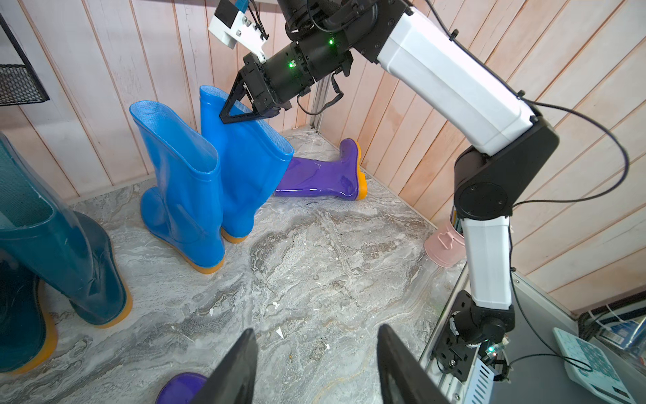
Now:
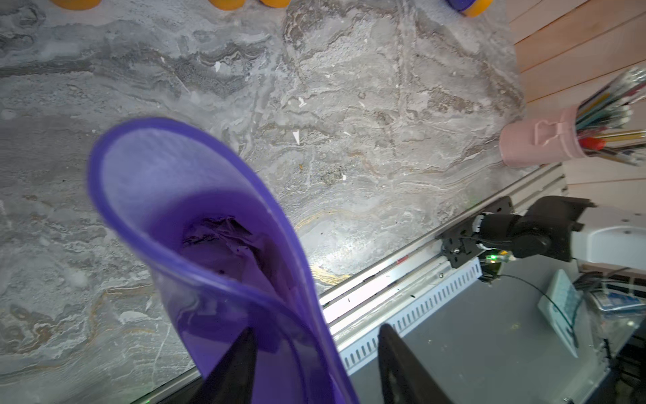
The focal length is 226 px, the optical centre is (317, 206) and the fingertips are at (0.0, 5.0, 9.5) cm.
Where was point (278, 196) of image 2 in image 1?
[280, 395]
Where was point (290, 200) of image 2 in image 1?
[291, 392]
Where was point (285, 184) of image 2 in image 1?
[282, 379]
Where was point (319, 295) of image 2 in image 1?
out of view
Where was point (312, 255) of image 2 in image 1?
out of view
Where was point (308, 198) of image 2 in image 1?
[305, 382]
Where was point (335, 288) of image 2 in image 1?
out of view
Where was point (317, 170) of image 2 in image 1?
[304, 352]
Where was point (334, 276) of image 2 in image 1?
out of view
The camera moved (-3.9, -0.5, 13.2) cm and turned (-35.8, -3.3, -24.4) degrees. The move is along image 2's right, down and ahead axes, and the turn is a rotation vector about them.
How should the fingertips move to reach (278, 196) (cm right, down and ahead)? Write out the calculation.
Same point in image 1: (280, 395)
Lens distortion: small, but non-square pixels can throw off triangulation
Depth by eye ≈ 32.2 cm
Right of the camera = (x - centre x) * depth / focal length = (278 - 317) * 32.2 / 226 = -5.6 cm
Down from the camera = (y - centre y) * depth / focal length = (196 - 206) * 32.2 / 226 = -1.4 cm
From the fingertips = (right, down, depth) - fingertips = (-5.6, -1.4, 32.2) - (0.0, 5.0, 9.5) = (-5.6, -6.4, 22.7) cm
Between the fingers? no
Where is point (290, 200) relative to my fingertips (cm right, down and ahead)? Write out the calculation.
Same point in image 1: (291, 392)
Lens distortion: small, but non-square pixels can throw off triangulation
Depth by eye ≈ 32.8 cm
Right of the camera = (x - centre x) * depth / focal length = (290 - 317) * 32.8 / 226 = -3.9 cm
Down from the camera = (y - centre y) * depth / focal length = (200 - 206) * 32.8 / 226 = -0.9 cm
From the fingertips = (right, down, depth) - fingertips = (-3.9, -0.9, 32.8) - (0.0, 5.0, 9.5) = (-3.9, -5.9, 23.3) cm
Between the fingers? no
